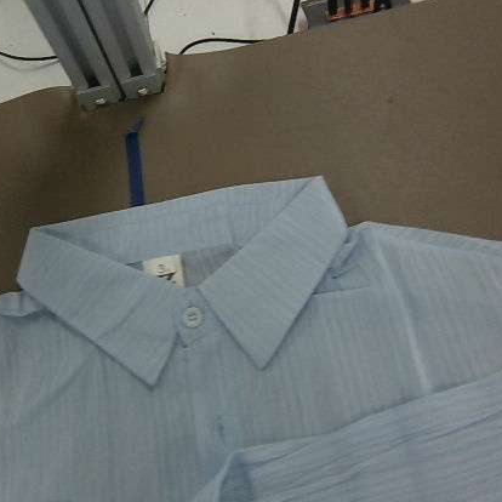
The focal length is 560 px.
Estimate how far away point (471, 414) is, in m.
0.302
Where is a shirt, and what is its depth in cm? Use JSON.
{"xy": [110, 381], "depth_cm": 34.5}
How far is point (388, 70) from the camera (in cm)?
40.4
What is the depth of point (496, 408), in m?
0.300
